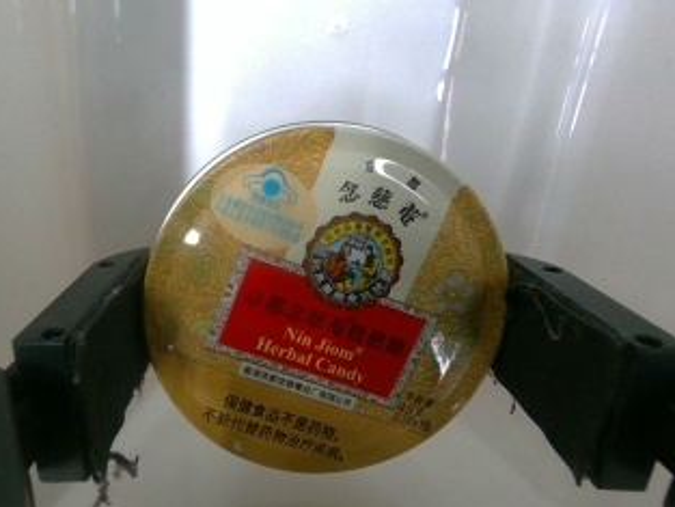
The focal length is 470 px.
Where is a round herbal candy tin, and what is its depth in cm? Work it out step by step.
Pixel: (326, 285)
Edges: (145, 297), (503, 297)
Size in the image = 503 - 145 = 358 px
True size ≈ 6.6 cm
Distance = focal length × true size / size in the image = 470 × 6.6 / 358 = 8.7 cm
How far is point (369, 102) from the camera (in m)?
0.146
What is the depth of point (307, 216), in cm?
7.9
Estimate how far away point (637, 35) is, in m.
0.140
